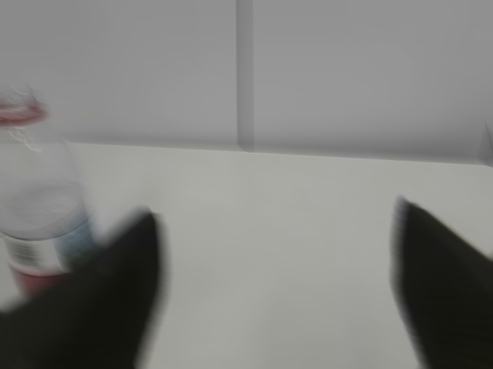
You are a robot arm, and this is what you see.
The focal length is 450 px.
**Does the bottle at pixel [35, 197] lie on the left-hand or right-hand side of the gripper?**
left

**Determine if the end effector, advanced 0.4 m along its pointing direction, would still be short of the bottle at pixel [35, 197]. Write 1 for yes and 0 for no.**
0

